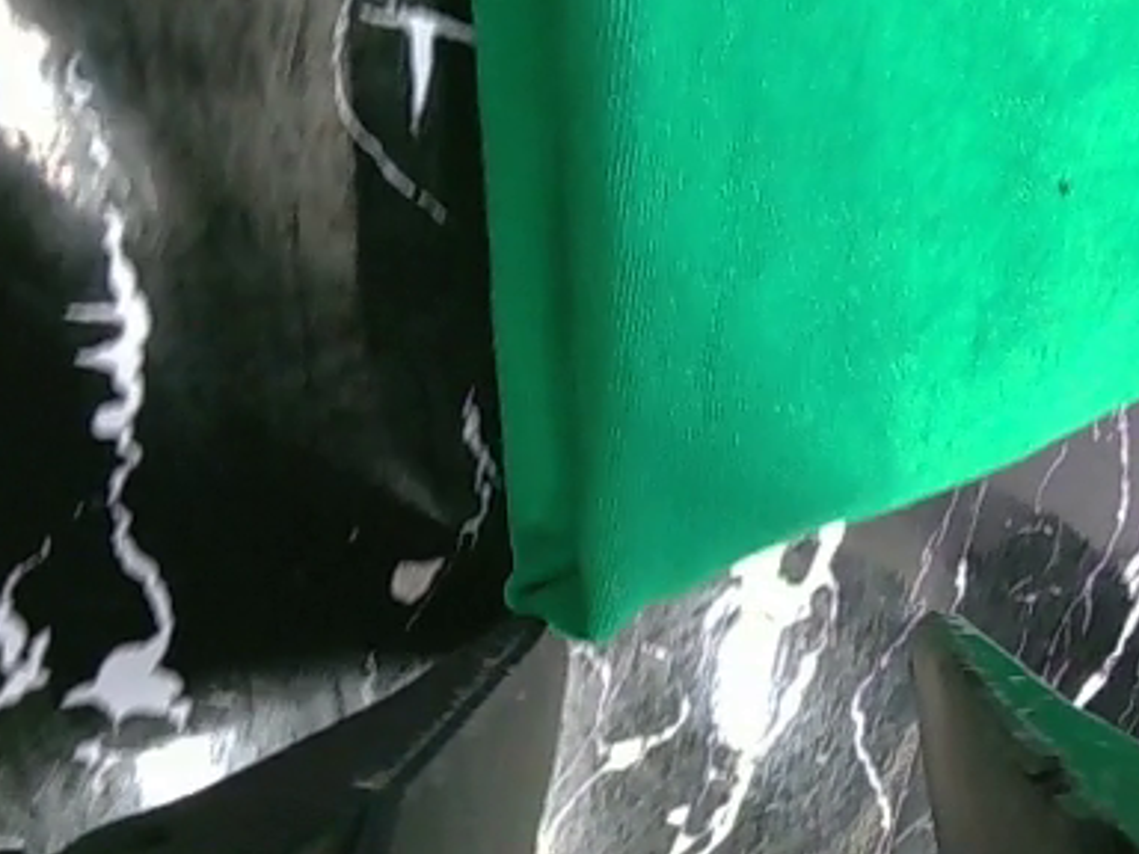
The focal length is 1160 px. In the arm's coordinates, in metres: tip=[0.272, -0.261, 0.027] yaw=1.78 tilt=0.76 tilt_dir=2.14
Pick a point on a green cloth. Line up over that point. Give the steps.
Green cloth: at (926, 108)
Spot straight below the gripper: (639, 577)
Offset right in the picture ~ 0.029 m
Offset up in the picture ~ 0.064 m
Picture right, in the arm's axes = (cos(yaw), sin(yaw)) = (cos(1.78), sin(1.78)) = (-0.208, 0.978)
Picture up, in the arm's axes = (-sin(yaw), cos(yaw)) = (-0.978, -0.208)
Move = offset right * picture right + offset up * picture up = 0.029 * (-0.208, 0.978) + 0.064 * (-0.978, -0.208) = (-0.069, 0.015) m
New position = tip + move = (0.272, -0.261) + (-0.069, 0.015) = (0.203, -0.246) m
Distance to move = sqrt((-0.069)**2 + 0.015**2) = 0.071 m
Lined up before the move (within 0.02 m)? 0.071 >= 0.02, so no
